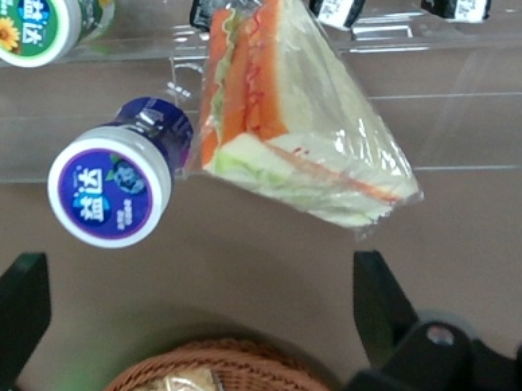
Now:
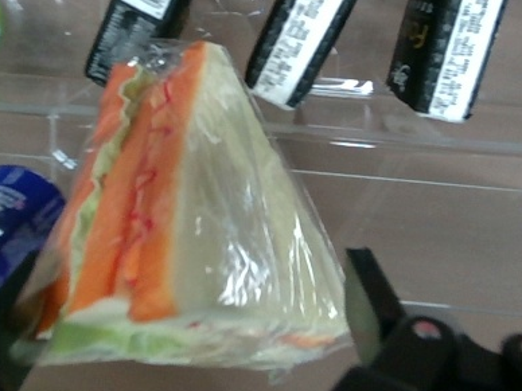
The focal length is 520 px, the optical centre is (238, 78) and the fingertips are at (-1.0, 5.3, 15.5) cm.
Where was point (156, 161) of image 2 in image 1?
[258, 63]
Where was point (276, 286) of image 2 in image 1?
[349, 141]
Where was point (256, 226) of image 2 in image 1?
[331, 101]
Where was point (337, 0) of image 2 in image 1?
out of view
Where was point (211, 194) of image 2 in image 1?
[299, 80]
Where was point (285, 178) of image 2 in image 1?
[349, 79]
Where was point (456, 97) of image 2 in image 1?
[475, 2]
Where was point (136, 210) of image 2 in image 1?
[250, 91]
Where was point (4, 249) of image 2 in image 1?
[162, 141]
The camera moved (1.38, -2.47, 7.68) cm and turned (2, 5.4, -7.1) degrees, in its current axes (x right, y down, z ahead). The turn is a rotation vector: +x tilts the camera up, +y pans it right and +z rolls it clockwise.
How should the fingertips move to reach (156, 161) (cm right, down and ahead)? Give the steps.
In image 1: (258, 63)
Lens distortion: small
Corrected for the turn = (258, 63) rotated by (-2, -5.4, 7.1) degrees = (210, 81)
Shift in y = 81 - 161 = -80 px
Pixels from centre = 81 - 78 = 3 px
Depth = (focal length * move down - pixels from centre * move ahead) / shift = (520 * (-2.47) - 3 * 7.68) / (-80) = (-1284.4 - 23.04) / (-80) = -1307.44 / (-80) = 16.3 cm
Right of the camera = (x - centre x) * depth / focal length = (156 - 238) * 16.3 / 520 = -2.6 cm
Down from the camera = (y - centre y) * depth / focal length = (161 - 78) * 16.3 / 520 = 2.6 cm
From the fingertips = (right, down, depth) - fingertips = (-2.6, 2.6, 16.3) - (-1.0, 5.3, 15.5) = (-1.6, -2.7, 0.8) cm
If I closed now, would that point be between the fingertips? no
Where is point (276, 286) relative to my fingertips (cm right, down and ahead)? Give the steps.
In image 1: (349, 141)
Lens distortion: small
Corrected for the turn = (349, 141) rotated by (-2, -5.4, 7.1) degrees = (290, 169)
Shift in y = 169 - 286 = -117 px
Pixels from centre = 169 - 78 = 91 px
Depth = (focal length * move down - pixels from centre * move ahead) / shift = (520 * (-2.47) - 91 * 7.68) / (-117) = (-1284.4 - 698.88) / (-117) = -1983.28 / (-117) = 17.0 cm
Right of the camera = (x - centre x) * depth / focal length = (276 - 238) * 17.0 / 520 = 1.2 cm
Down from the camera = (y - centre y) * depth / focal length = (286 - 78) * 17.0 / 520 = 6.8 cm
From the fingertips = (right, down, depth) - fingertips = (1.2, 6.8, 17.0) - (-1.0, 5.3, 15.5) = (2.2, 1.5, 1.5) cm
If I closed now, would that point be between the fingertips? maybe
